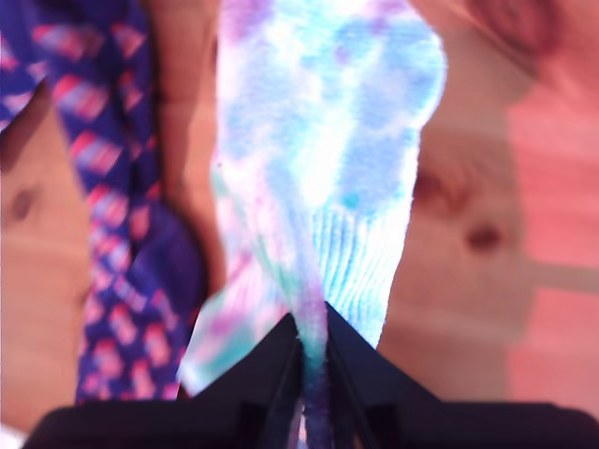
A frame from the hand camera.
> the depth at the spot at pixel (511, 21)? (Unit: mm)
162 mm.
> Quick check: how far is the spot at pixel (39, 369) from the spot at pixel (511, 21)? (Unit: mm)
371 mm.
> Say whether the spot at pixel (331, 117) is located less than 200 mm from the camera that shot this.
Yes.
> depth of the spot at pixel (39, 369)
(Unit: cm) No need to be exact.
32 cm.
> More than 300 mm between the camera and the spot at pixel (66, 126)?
No.
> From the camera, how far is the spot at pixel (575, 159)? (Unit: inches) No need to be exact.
6 in.
